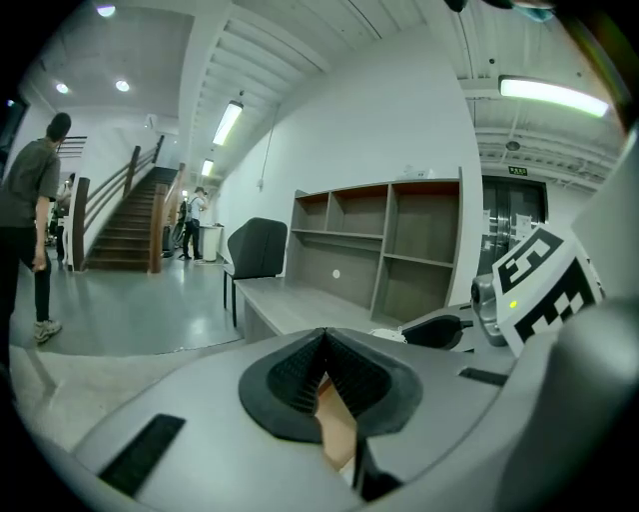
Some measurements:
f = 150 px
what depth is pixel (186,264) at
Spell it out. two hundred thirty centimetres
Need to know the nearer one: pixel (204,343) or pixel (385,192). pixel (385,192)
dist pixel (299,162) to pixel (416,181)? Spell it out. one hundred centimetres
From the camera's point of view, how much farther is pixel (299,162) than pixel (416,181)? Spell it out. sixty-nine centimetres
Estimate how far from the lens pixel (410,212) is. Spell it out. fifty-seven centimetres
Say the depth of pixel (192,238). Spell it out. two hundred sixty-four centimetres
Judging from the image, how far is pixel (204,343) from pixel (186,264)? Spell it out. two hundred forty-one centimetres
